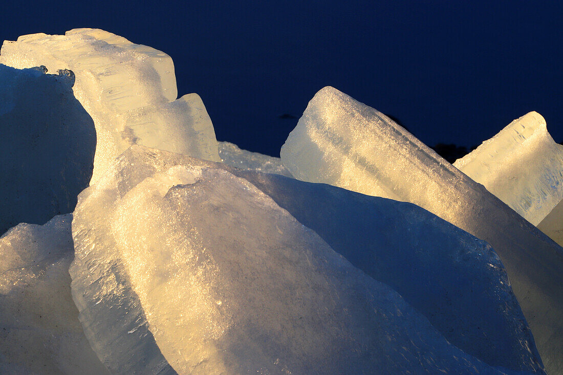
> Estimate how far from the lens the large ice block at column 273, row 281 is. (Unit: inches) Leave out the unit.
51.9
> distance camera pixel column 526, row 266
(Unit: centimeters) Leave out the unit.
160.5
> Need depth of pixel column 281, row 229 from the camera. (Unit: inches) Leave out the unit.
53.9
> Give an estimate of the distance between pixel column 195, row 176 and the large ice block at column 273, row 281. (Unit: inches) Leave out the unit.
10.8
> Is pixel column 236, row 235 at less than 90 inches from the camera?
yep
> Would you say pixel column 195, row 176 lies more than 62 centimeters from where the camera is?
yep
